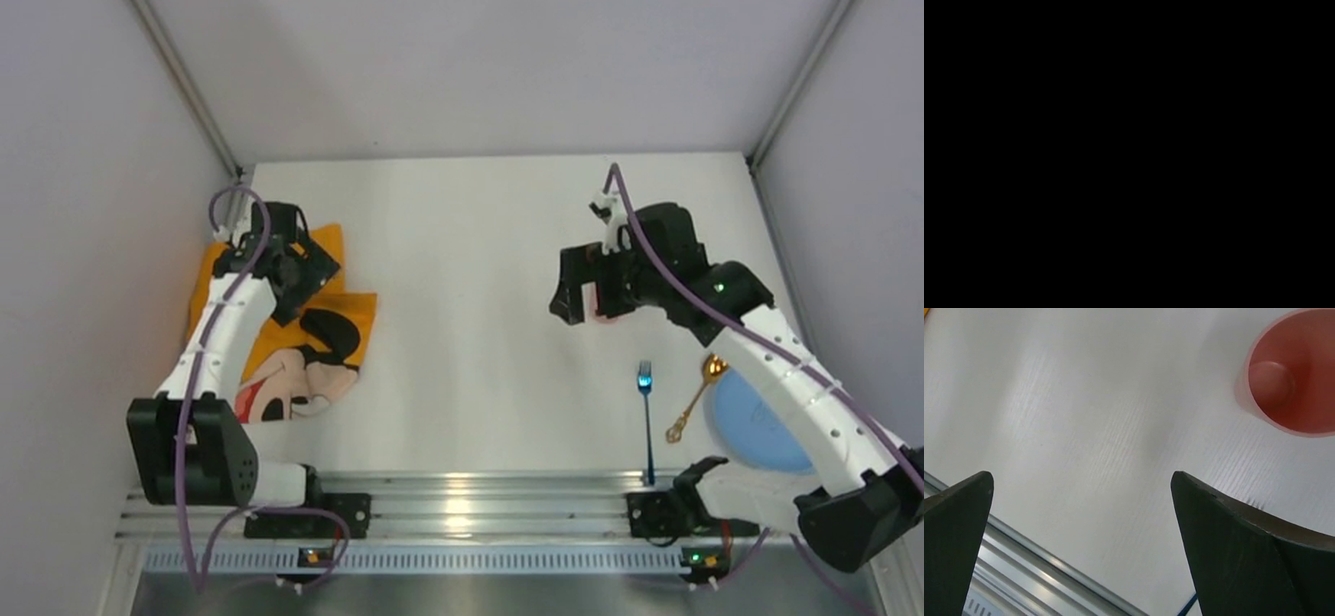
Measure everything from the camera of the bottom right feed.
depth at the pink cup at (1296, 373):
11.9 in.
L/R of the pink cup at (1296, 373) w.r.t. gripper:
Right.
